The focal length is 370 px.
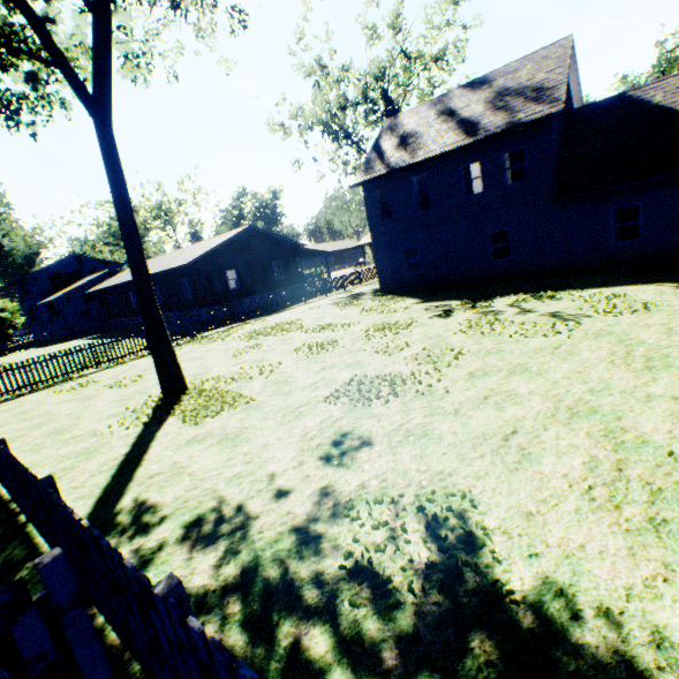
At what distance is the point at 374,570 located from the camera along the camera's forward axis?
3.33 metres

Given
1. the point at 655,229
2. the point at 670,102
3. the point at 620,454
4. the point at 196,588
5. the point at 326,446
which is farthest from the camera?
the point at 670,102

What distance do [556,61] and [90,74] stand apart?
801 inches

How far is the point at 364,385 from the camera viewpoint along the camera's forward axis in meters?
8.01

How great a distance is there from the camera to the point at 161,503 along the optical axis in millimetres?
5126

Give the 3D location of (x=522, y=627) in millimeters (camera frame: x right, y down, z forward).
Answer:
(1310, 2064, 2714)

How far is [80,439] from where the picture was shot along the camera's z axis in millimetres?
8228

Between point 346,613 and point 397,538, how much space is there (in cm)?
88

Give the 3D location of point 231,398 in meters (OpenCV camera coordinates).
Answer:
(-2.67, 1.44, 9.03)

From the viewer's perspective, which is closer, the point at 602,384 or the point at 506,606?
the point at 506,606

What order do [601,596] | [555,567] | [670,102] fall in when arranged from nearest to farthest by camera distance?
1. [601,596]
2. [555,567]
3. [670,102]

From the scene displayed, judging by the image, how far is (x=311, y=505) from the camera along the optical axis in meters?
4.47

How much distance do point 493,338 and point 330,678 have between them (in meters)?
8.47

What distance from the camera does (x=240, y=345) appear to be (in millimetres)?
15820

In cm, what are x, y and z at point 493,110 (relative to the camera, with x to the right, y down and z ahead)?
(780, -1162, 1867)

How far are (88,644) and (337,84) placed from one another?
38140 millimetres

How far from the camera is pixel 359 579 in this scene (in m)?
3.29

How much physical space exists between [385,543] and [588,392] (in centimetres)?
429

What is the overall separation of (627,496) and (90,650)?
473 centimetres

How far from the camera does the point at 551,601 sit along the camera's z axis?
286 cm

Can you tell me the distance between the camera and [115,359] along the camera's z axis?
1759 centimetres

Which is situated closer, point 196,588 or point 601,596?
point 601,596

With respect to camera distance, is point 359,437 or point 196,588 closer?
point 196,588
